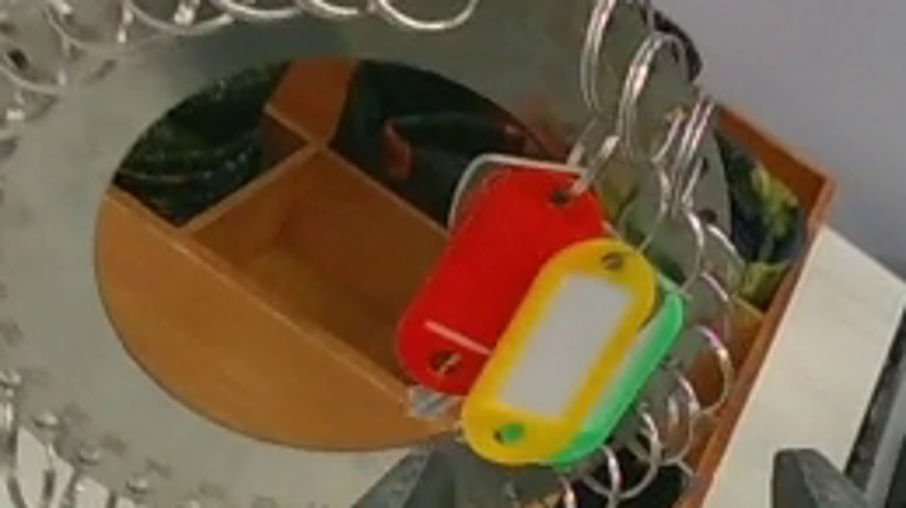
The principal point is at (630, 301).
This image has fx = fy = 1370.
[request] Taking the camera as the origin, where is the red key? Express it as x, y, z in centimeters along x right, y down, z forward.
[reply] (-1.7, -1.5, 22.6)
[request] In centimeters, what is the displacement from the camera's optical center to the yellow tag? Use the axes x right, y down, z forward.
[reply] (-0.9, 0.5, 23.0)
